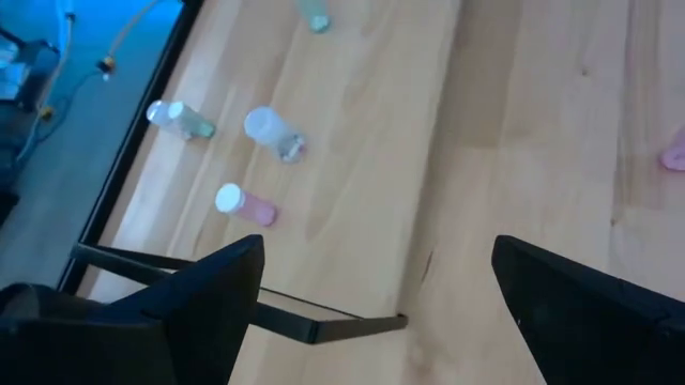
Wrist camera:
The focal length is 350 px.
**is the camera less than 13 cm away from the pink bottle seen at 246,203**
No

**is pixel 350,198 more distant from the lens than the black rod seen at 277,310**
Yes

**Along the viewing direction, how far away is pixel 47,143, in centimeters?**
245.0 cm

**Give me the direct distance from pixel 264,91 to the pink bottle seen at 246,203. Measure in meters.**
0.234 m

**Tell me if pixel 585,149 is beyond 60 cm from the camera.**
No

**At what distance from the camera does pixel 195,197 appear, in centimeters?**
46.9 cm

